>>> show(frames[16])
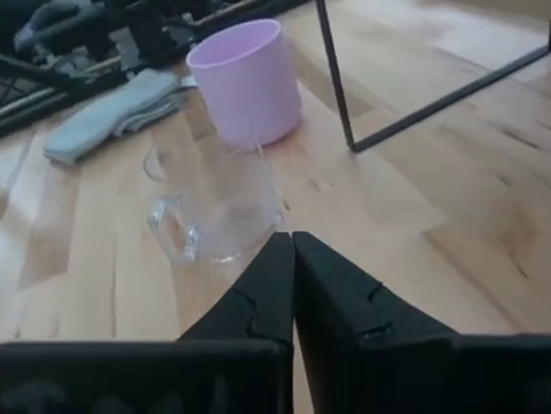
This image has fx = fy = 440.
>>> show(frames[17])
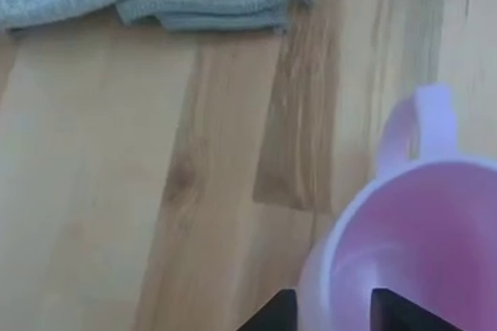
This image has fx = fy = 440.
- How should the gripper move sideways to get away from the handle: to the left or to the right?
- left
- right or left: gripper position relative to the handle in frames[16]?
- right
